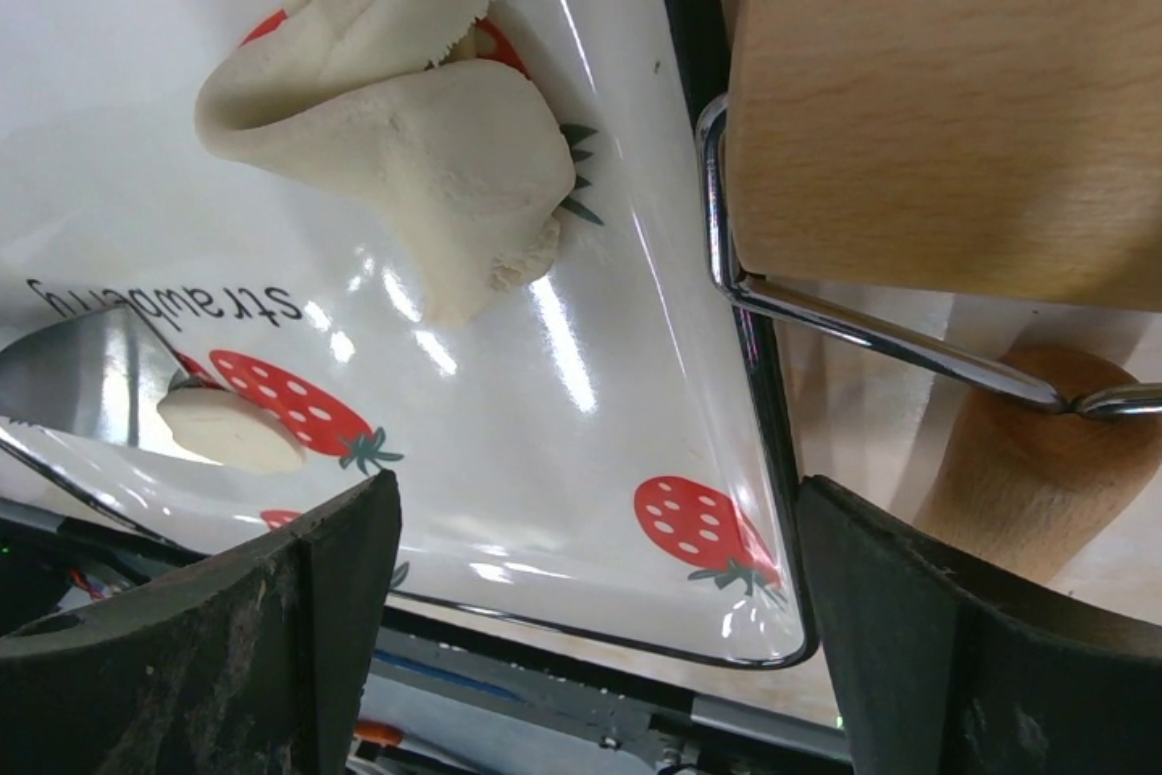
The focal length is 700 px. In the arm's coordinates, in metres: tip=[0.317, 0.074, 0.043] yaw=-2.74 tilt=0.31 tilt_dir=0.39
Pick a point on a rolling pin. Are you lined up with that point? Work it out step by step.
Rolling pin: pixel (1041, 477)
Going straight down, the gripper lands at: (634, 397)
Offset right in the picture ≈ 0.072 m
Offset up in the picture ≈ 0.039 m (as if seen from straight overhead; perspective puts the point's pixel below the landing spot)
Picture right, in the arm's axes = (cos(yaw), sin(yaw)) = (cos(-2.74), sin(-2.74)) = (-0.920, -0.391)
Picture up, in the arm's axes = (-sin(yaw), cos(yaw)) = (0.391, -0.920)
Move = offset right × picture right + offset up × picture up = 0.072 × (-0.920, -0.391) + 0.039 × (0.391, -0.920) = (-0.051, -0.064) m
New position = tip + move = (0.317, 0.074) + (-0.051, -0.064) = (0.266, 0.010) m
Length of the move = √((-0.051)² + (-0.064)²) = 0.082 m
Lined up (within 0.02 m)? 0.082 ≥ 0.02, so no
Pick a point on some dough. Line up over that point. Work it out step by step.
Dough: pixel (225, 428)
Going straight down, the gripper lands at: (634, 397)
Offset right in the picture ≈ -0.146 m
Offset up in the picture ≈ -0.067 m
Picture right, in the arm's axes = (cos(yaw), sin(yaw)) = (cos(-2.74), sin(-2.74)) = (-0.920, -0.391)
Picture up, in the arm's axes = (-sin(yaw), cos(yaw)) = (0.391, -0.920)
Move = offset right × picture right + offset up × picture up = -0.146 × (-0.920, -0.391) + (-0.067) × (0.391, -0.920) = (0.108, 0.119) m
New position = tip + move = (0.317, 0.074) + (0.108, 0.119) = (0.425, 0.193) m
Length of the move = √(0.108² + 0.119²) = 0.161 m
Already lined up (within 0.02 m)? 0.161 ≥ 0.02, so no
